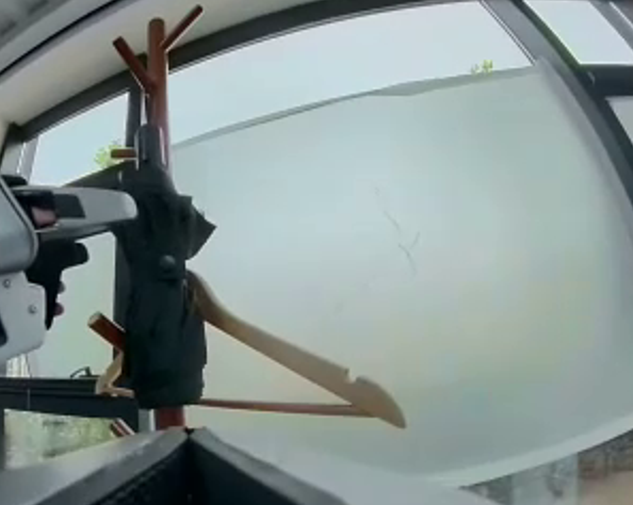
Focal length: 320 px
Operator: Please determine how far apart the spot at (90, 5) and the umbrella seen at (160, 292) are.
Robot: 63 in.
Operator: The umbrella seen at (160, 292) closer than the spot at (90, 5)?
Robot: Yep.
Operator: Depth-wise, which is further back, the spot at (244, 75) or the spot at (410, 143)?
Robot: The spot at (244, 75).
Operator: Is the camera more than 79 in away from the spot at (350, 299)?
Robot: Nope.
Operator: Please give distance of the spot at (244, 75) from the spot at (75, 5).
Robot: 34 in.
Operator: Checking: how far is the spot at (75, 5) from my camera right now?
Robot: 38 in.
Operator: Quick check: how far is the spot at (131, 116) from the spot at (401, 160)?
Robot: 40 in.
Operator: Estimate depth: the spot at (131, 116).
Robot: 43 in.
